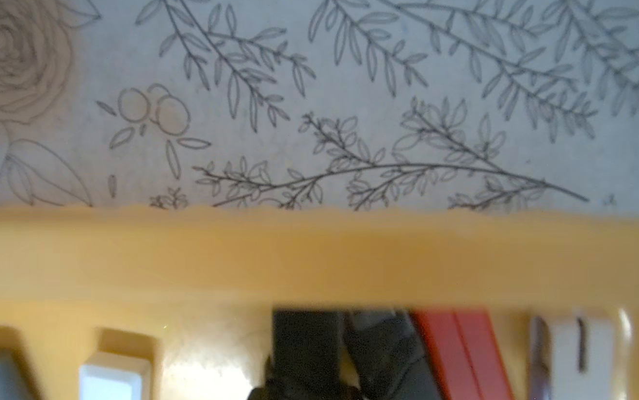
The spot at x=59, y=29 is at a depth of eighty-three millimetres.
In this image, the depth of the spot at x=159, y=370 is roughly ninety-five millimetres.
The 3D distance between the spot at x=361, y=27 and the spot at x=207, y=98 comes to forty-two millimetres.
